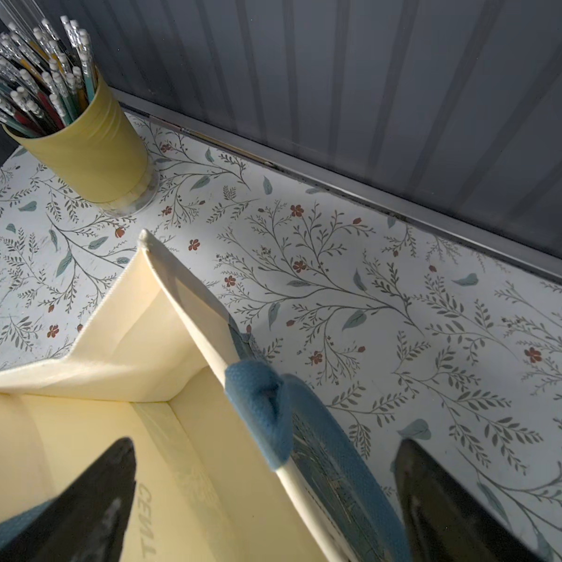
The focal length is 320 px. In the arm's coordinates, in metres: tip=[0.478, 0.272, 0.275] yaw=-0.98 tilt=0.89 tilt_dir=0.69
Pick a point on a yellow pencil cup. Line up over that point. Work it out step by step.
Yellow pencil cup: pixel (85, 142)
Spot straight below the gripper: (299, 436)
Gap right in the picture ≈ -0.211 m
Gap up in the picture ≈ 0.261 m
Picture right, in the arm's axes = (cos(yaw), sin(yaw)) = (cos(-0.98), sin(-0.98)) = (0.557, -0.830)
Picture up, in the arm's axes = (-sin(yaw), cos(yaw)) = (0.830, 0.557)
Move = gap right * picture right + gap up * picture up = -0.211 * (0.557, -0.830) + 0.261 * (0.830, 0.557) = (0.099, 0.321) m
Goal = tip + move = (0.478, 0.272) + (0.099, 0.321) = (0.577, 0.593) m
Distance to move = sqrt(0.099^2 + 0.321^2) = 0.336 m
Lined up already (within 0.02 m)? 0.336 >= 0.02, so no
